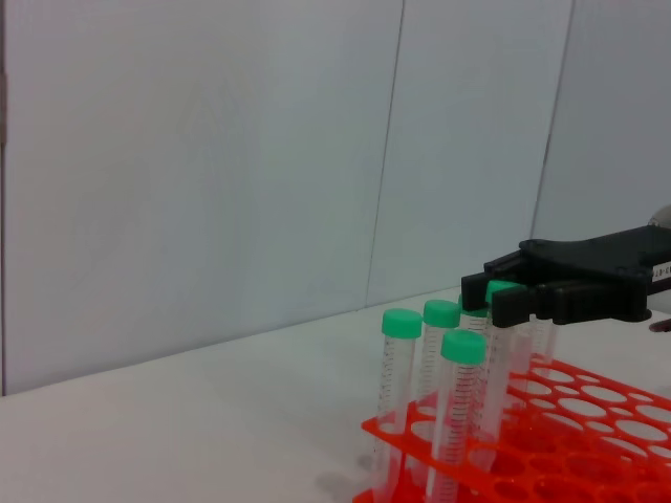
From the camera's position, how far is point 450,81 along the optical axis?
74.2 cm

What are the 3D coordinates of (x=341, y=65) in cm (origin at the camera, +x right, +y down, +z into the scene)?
(1.2, -18.0, 61.0)

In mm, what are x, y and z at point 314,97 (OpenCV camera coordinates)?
(-13, -146, 596)

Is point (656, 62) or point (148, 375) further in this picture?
point (656, 62)

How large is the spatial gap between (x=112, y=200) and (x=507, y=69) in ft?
1.834

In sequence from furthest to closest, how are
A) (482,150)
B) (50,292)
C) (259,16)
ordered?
(482,150)
(259,16)
(50,292)

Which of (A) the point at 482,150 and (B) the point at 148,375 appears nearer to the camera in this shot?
(B) the point at 148,375

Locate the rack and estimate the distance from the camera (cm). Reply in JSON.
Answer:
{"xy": [587, 420], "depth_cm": 38.9}

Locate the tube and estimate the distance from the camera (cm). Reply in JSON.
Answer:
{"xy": [492, 383], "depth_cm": 35.1}

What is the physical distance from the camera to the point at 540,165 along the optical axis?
0.954 m

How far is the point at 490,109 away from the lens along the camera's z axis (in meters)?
0.819

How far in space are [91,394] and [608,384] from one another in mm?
365

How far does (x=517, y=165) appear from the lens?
35.60 inches

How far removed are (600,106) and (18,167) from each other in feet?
2.524

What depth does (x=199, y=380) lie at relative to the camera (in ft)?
1.647

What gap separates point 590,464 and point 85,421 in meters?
0.310

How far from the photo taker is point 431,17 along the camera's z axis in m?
0.687

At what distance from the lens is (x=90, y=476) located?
1.199 feet

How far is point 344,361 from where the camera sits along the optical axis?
1.888ft
